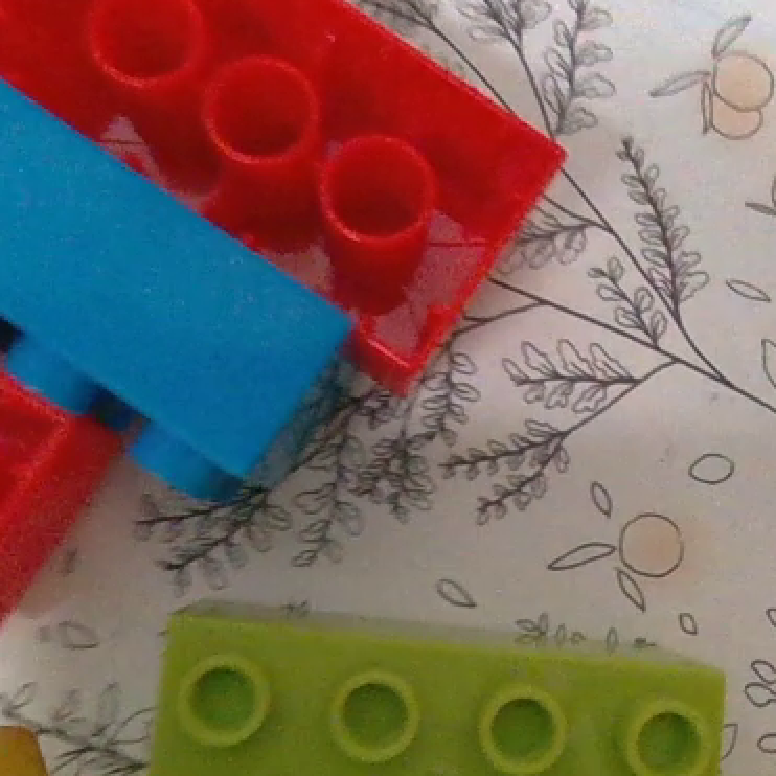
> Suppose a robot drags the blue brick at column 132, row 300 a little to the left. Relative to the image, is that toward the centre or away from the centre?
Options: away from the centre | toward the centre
away from the centre
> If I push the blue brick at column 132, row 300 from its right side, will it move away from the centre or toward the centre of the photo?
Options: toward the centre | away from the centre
away from the centre
